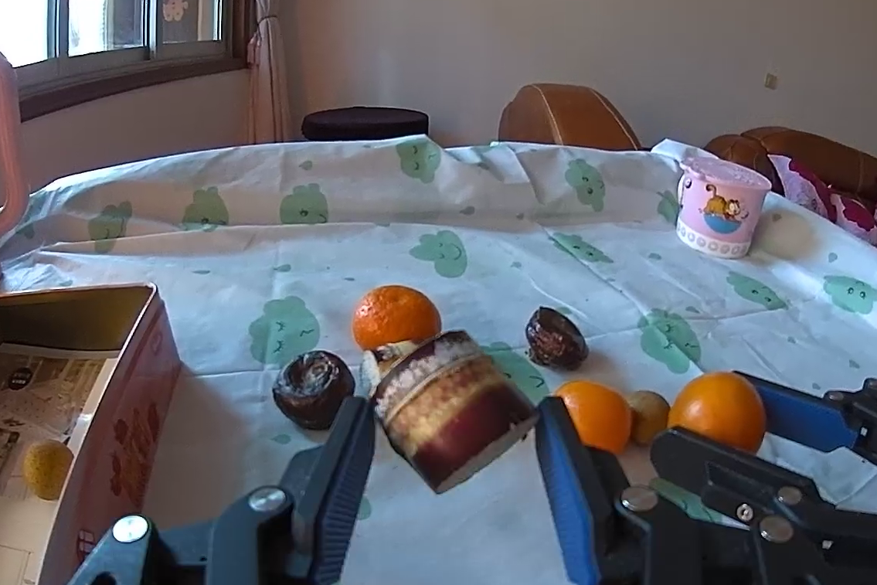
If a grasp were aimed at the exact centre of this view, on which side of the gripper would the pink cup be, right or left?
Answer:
Right
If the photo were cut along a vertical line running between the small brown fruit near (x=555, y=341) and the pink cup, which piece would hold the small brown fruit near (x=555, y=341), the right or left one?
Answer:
Left
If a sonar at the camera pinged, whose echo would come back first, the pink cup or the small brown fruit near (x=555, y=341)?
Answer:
The small brown fruit
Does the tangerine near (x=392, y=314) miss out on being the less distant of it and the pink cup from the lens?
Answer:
No
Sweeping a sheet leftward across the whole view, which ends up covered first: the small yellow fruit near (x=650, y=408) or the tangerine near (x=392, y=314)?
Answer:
The small yellow fruit
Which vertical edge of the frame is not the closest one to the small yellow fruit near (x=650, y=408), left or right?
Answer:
Left
